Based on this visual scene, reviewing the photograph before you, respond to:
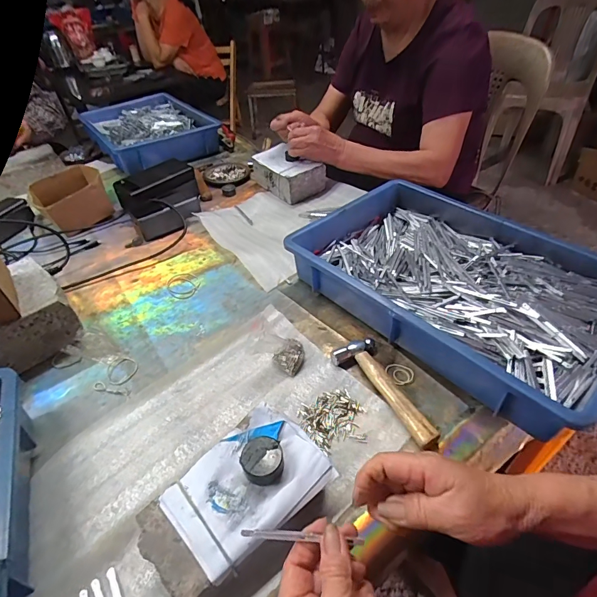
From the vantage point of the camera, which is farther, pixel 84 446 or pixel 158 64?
pixel 158 64

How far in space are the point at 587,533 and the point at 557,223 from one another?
1.551 meters

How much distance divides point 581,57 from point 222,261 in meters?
1.934

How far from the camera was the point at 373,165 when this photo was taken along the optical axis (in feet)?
2.547

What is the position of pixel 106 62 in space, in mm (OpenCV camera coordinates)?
(-902, -1108, 1763)

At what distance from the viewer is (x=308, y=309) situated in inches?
22.44

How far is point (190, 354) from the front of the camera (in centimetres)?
51.1

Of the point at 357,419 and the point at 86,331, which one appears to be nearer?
the point at 357,419

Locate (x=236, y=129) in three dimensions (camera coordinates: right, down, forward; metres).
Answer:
(-0.388, -1.061, 2.358)

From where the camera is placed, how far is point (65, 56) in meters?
1.792

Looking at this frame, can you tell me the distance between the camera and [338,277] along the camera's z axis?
20.05 inches

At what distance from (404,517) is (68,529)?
0.307 meters

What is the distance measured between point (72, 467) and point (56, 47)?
84.82 inches

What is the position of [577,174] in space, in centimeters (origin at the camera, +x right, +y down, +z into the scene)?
(115.7, -51.3, 155.6)

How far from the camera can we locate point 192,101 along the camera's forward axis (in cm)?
201.2

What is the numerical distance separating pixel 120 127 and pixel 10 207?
17.91 inches

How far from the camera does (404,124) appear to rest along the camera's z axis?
84.5 centimetres

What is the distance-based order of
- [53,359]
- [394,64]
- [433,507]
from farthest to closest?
[394,64], [53,359], [433,507]

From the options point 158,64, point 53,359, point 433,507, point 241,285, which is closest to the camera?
point 433,507

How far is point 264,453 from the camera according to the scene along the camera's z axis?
345 millimetres

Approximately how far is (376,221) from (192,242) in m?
0.345

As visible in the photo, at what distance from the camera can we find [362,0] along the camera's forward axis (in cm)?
72.3

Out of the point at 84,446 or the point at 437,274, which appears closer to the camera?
the point at 84,446
